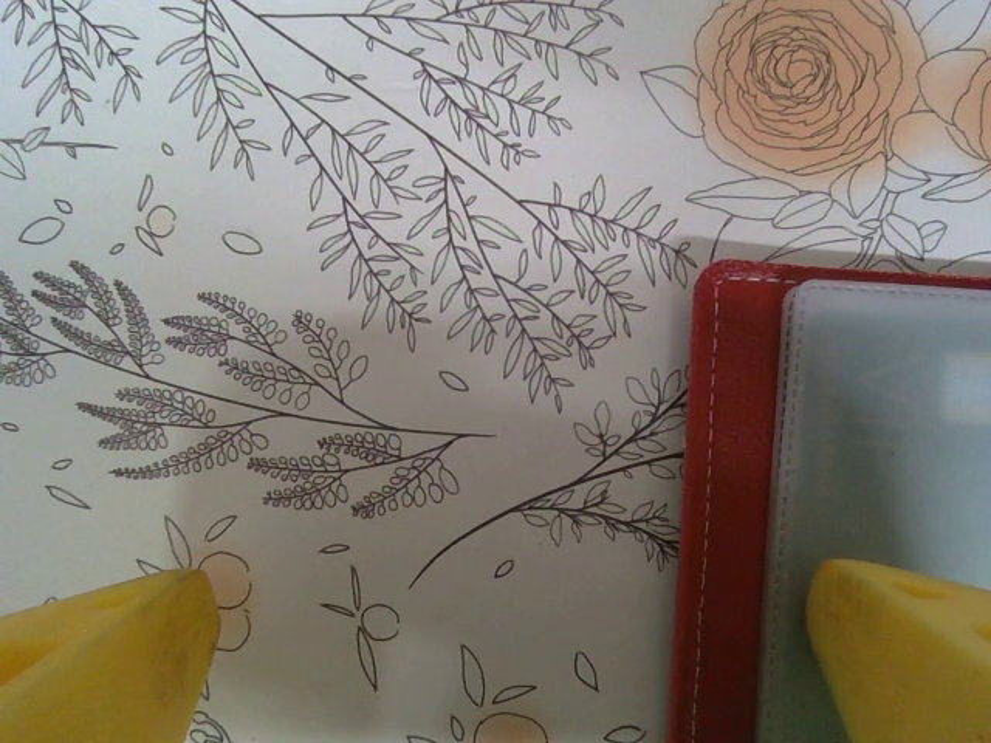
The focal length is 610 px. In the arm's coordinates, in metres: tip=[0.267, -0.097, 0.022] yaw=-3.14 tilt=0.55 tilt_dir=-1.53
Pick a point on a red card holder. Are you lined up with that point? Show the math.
Red card holder: pixel (737, 293)
Going straight down, the gripper lands at: (513, 576)
Gap right in the picture ~ 0.037 m
Gap up in the picture ~ 0.047 m
Picture right, in the arm's axes = (cos(yaw), sin(yaw)) = (cos(-3.14), sin(-3.14)) = (-1.000, -0.002)
Picture up, in the arm's axes = (-sin(yaw), cos(yaw)) = (0.002, -1.000)
Move = gap right * picture right + gap up * picture up = 0.037 * (-1.000, -0.002) + 0.047 * (0.002, -1.000) = (-0.037, -0.047) m
Target = tip + move = (0.267, -0.097) + (-0.037, -0.047) = (0.230, -0.144) m
Distance to move = sqrt((-0.037)**2 + (-0.047)**2) = 0.060 m
Lined up (within 0.02 m)? 0.060 >= 0.02, so no
